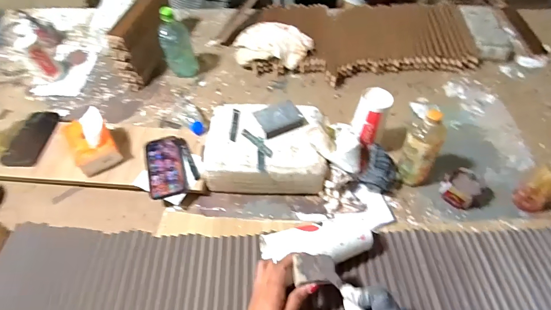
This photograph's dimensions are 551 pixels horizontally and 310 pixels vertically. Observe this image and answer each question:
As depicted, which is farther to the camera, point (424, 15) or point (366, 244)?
point (424, 15)

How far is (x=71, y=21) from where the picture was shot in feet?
3.949

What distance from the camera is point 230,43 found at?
1112mm

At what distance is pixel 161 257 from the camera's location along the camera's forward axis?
58.7cm

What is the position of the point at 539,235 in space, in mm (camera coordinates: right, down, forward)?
(473, 144, 606)

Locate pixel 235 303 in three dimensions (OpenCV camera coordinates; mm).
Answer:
(-62, 233, 533)

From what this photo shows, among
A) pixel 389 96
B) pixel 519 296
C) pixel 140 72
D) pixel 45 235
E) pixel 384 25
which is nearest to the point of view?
pixel 519 296

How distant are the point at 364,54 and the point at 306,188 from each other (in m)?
0.542

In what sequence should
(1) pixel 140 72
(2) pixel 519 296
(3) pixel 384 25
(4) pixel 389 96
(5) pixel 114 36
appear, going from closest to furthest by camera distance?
(2) pixel 519 296
(4) pixel 389 96
(5) pixel 114 36
(1) pixel 140 72
(3) pixel 384 25

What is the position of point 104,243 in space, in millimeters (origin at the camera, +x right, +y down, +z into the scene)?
(-309, 159, 612)

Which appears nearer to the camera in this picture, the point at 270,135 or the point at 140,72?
the point at 270,135

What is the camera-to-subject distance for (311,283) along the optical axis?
1.545 feet

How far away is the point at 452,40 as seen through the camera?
107.1 cm

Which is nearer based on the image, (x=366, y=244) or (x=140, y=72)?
(x=366, y=244)

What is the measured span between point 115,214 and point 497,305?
75.5 centimetres

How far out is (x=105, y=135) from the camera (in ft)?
2.563

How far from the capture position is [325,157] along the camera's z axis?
733mm

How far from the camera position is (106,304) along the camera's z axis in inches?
21.04

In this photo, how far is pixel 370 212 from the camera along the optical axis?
0.751 meters

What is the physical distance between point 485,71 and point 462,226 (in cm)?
65.2

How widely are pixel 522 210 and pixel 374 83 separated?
0.502 meters

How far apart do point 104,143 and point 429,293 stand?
726 mm

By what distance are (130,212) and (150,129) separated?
231 millimetres
